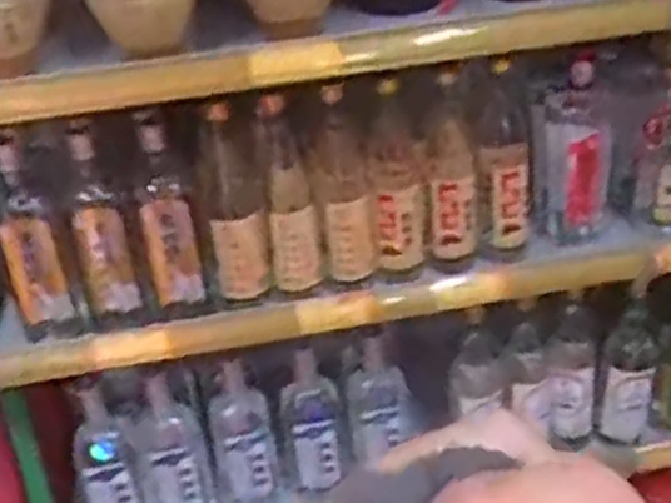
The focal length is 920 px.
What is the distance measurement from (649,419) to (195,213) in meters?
0.782

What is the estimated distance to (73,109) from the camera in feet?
3.364

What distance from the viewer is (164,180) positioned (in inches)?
41.05

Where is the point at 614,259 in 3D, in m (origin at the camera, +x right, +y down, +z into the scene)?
(0.376, 0.011, 1.232)

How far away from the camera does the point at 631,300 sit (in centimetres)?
128.6

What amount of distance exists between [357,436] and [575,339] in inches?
13.45

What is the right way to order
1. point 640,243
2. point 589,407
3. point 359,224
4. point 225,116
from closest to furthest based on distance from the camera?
point 225,116 → point 359,224 → point 640,243 → point 589,407

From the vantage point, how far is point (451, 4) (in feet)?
3.414

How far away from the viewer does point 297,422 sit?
1281 mm

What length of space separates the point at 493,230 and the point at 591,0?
30.5 cm

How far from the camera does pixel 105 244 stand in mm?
1061

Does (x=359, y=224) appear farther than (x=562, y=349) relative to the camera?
No

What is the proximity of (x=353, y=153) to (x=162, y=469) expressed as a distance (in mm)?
529

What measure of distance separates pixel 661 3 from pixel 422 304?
1.507ft

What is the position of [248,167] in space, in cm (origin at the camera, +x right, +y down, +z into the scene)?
(-9.9, -9.6, 104.9)

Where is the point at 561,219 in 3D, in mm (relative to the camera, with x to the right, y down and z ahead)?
(294, -41, 1189)

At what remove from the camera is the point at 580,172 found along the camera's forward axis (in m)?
1.151

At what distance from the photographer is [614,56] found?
3.571 ft

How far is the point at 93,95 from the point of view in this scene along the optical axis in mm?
1026

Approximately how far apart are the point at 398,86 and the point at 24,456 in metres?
0.678

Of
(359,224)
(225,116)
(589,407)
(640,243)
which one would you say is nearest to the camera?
(225,116)

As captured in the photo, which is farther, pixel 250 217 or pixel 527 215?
pixel 527 215
